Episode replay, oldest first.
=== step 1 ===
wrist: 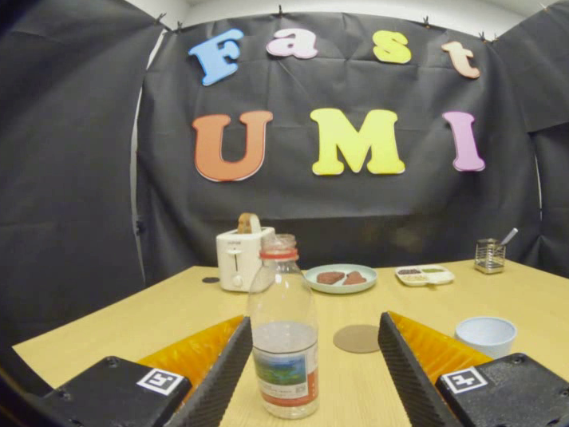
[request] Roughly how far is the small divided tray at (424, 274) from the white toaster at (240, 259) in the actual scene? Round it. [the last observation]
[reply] ~50 cm
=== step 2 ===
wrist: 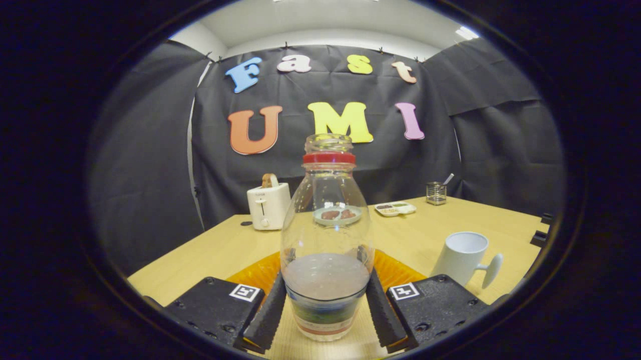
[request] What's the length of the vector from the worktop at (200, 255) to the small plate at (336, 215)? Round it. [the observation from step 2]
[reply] ~47 cm
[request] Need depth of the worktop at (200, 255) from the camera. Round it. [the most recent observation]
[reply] ~32 cm
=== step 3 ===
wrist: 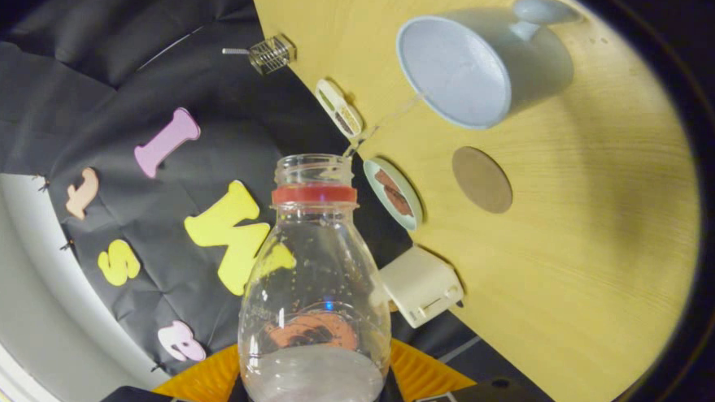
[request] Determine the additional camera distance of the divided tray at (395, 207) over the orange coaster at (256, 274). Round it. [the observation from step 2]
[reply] ~55 cm
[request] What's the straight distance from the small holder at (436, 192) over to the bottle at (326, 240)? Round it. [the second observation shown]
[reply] ~74 cm
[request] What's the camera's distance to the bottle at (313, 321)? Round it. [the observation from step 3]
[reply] ~8 cm
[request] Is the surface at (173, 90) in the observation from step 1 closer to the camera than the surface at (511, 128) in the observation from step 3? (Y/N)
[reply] N
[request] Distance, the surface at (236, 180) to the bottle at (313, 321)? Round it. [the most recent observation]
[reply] ~79 cm
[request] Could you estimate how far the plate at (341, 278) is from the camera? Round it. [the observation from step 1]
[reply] ~69 cm
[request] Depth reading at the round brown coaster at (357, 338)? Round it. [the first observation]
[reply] ~37 cm
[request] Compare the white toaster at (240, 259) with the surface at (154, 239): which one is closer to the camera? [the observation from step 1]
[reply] the white toaster at (240, 259)
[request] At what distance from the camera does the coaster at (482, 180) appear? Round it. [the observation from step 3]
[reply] ~35 cm
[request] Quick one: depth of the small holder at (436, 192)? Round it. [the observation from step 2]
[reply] ~62 cm
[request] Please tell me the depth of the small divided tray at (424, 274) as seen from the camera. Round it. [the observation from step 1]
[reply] ~63 cm
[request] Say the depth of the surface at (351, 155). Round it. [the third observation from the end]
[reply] ~90 cm
